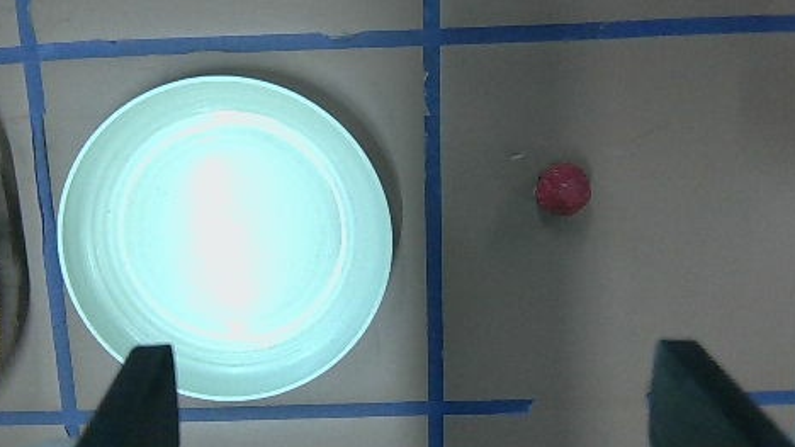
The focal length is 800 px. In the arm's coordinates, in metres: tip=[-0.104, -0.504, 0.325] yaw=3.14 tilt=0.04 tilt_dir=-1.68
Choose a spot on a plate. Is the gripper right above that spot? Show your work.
Plate: pixel (226, 235)
Where the gripper would land: (385, 146)
Gap right in the image: about -0.098 m
Gap up in the image: about -0.052 m
Image right, in the arm's axes = (cos(yaw), sin(yaw)) = (cos(3.14), sin(3.14)) = (-1.000, 0.002)
Image up, in the arm's axes = (-sin(yaw), cos(yaw)) = (-0.002, -1.000)
Move = gap right * image right + gap up * image up = -0.098 * (-1.000, 0.002) + (-0.052) * (-0.002, -1.000) = (0.098, 0.052) m
Target = tip + move = (-0.104, -0.504) + (0.098, 0.052) = (-0.006, -0.452) m
Length of the move = sqrt(0.098^2 + 0.052^2) = 0.111 m
Lined up (within 0.02 m)? 0.111 >= 0.02, so no
